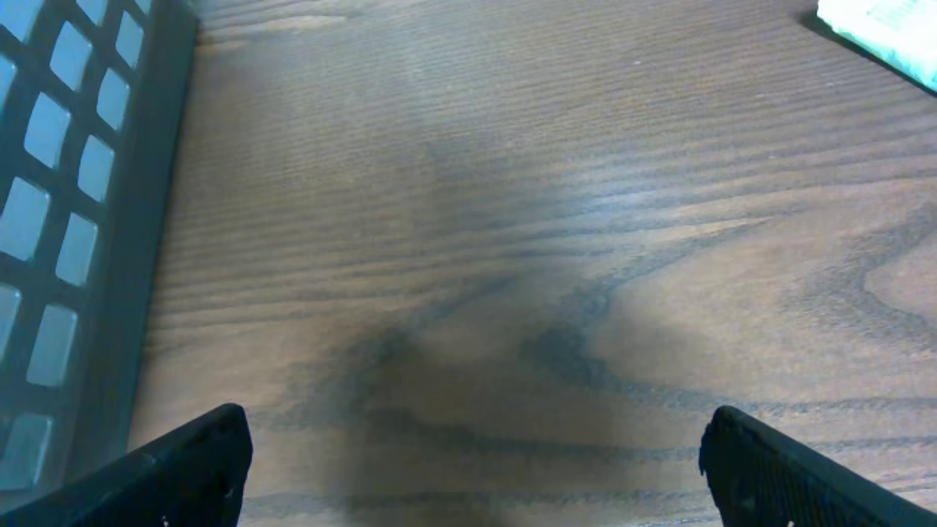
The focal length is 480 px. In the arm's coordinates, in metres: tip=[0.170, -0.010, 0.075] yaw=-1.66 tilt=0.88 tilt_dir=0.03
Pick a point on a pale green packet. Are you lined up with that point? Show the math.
Pale green packet: at (889, 27)
Going straight down, the gripper lands at: (500, 452)
Offset right in the picture ≈ 0.184 m
Offset up in the picture ≈ 0.182 m
Picture right, in the arm's axes = (cos(yaw), sin(yaw)) = (cos(-1.66), sin(-1.66)) = (-0.089, -0.996)
Picture up, in the arm's axes = (-sin(yaw), cos(yaw)) = (0.996, -0.089)
Move = offset right × picture right + offset up × picture up = 0.184 × (-0.089, -0.996) + 0.182 × (0.996, -0.089) = (0.165, -0.199) m
Goal = tip + move = (0.170, -0.010) + (0.165, -0.199) = (0.335, -0.209) m
Distance to move = √(0.165² + (-0.199)²) = 0.259 m
Lined up (within 0.02 m)? 0.259 ≥ 0.02, so no
